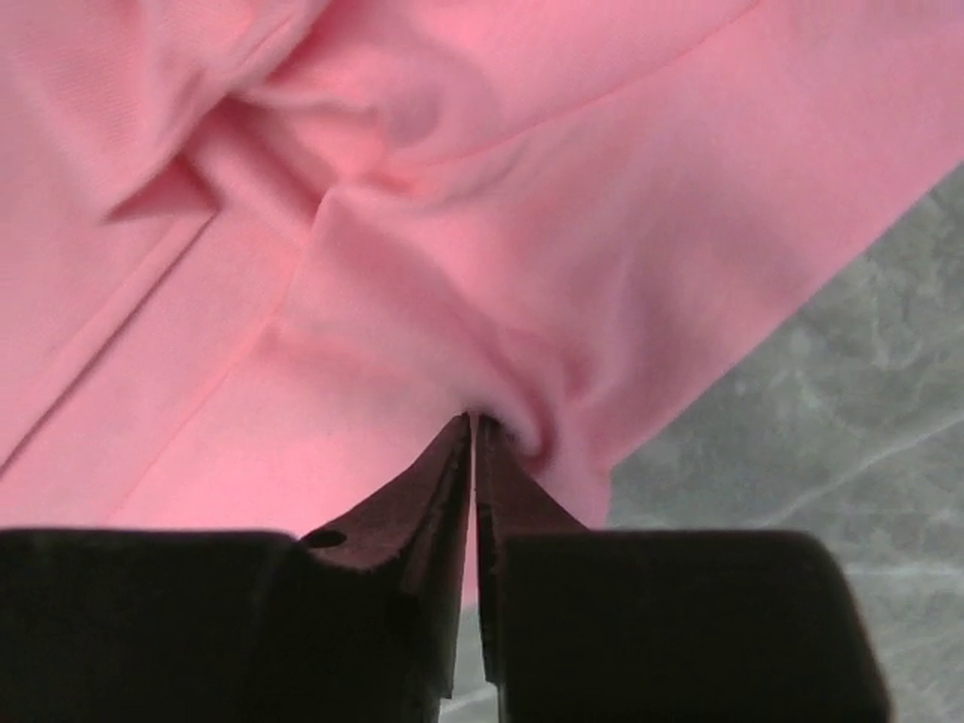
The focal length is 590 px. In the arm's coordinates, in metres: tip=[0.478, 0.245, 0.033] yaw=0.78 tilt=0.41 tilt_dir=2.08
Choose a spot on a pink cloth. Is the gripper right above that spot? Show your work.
Pink cloth: pixel (309, 229)
Where the gripper would land: (471, 421)
Offset right in the picture ≈ -0.033 m
Offset up in the picture ≈ 0.052 m
Picture right, in the arm's axes = (cos(yaw), sin(yaw)) = (cos(0.78), sin(0.78)) = (0.711, 0.703)
Picture up, in the arm's axes = (-sin(yaw), cos(yaw)) = (-0.703, 0.711)
Move = offset right × picture right + offset up × picture up = -0.033 × (0.711, 0.703) + 0.052 × (-0.703, 0.711) = (-0.060, 0.014) m
Target = tip + move = (0.478, 0.245) + (-0.060, 0.014) = (0.418, 0.259) m
Distance to move = √((-0.060)² + 0.014²) = 0.062 m
Lined up (within 0.02 m)? 0.062 ≥ 0.02, so no
